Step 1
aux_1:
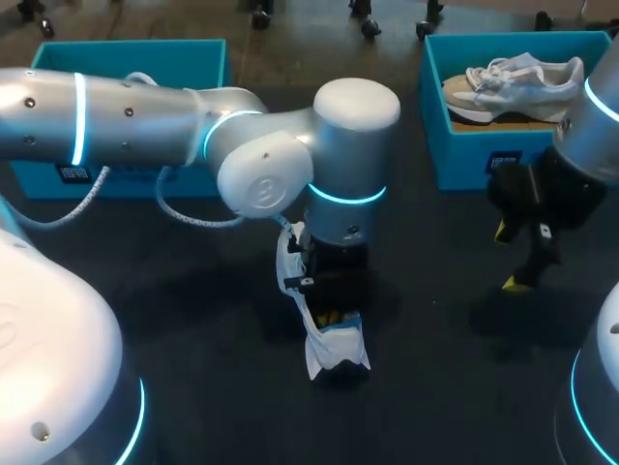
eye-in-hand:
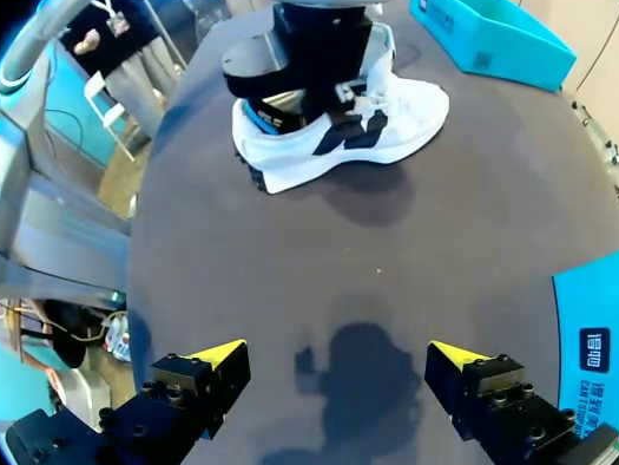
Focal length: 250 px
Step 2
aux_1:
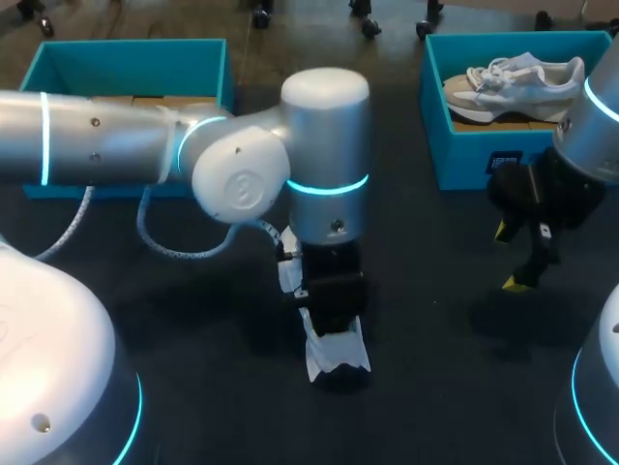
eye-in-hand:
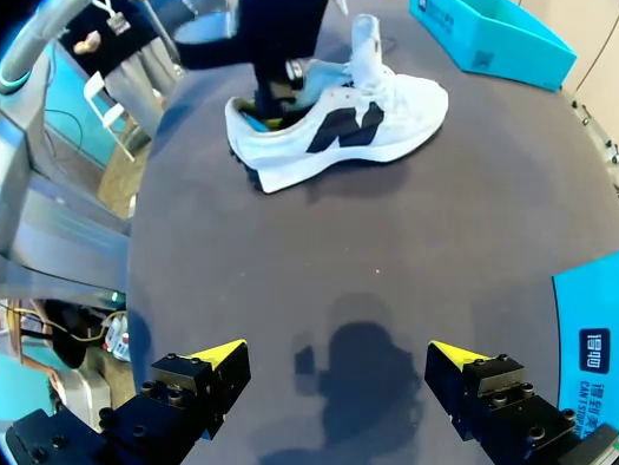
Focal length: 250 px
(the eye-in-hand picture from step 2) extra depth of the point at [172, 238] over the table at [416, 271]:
3.2 inches
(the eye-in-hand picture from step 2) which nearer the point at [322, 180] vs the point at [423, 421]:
the point at [423, 421]
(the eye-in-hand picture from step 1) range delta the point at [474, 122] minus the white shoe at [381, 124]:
1.6 inches
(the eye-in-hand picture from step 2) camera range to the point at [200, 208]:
13.4 inches
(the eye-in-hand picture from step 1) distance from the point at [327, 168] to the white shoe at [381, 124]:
3.5 inches
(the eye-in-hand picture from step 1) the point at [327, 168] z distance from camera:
12.2 inches
